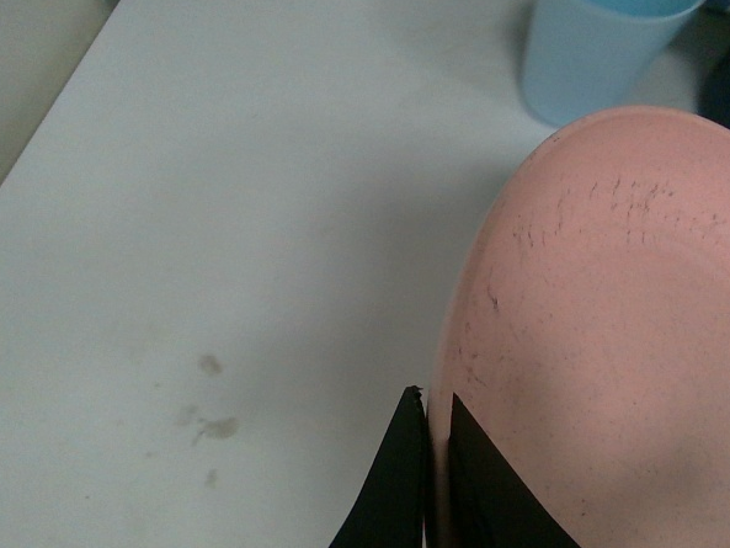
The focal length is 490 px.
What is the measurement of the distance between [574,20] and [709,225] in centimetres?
12.8

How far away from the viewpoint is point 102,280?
259 millimetres

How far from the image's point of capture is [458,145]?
0.987 ft

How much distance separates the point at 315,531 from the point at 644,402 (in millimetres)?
142

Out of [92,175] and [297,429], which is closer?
[297,429]

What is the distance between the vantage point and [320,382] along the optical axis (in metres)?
0.23

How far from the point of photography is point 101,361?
239 millimetres

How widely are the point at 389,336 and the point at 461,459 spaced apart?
0.17 m

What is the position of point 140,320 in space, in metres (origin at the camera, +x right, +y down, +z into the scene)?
(-0.113, 0.024, 0.249)

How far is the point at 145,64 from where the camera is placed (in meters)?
0.33

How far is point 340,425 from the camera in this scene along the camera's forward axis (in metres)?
0.23

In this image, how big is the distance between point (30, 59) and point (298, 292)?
0.23m

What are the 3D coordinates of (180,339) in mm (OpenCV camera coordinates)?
(-92, 33, 245)

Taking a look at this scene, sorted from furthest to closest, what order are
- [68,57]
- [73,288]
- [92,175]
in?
1. [68,57]
2. [92,175]
3. [73,288]

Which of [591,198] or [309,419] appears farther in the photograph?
[309,419]

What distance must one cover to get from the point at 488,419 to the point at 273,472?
0.13 meters

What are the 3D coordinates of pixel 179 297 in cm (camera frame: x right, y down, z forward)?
(-9.6, 1.2, 25.5)

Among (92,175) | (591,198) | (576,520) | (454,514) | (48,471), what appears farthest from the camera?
(92,175)

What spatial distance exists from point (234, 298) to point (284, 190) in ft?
0.24

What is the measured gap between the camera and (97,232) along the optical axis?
27.3 centimetres

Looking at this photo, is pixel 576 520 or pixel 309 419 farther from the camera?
pixel 309 419

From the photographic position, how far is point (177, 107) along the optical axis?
315 millimetres

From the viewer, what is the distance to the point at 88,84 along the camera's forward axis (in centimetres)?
32.4
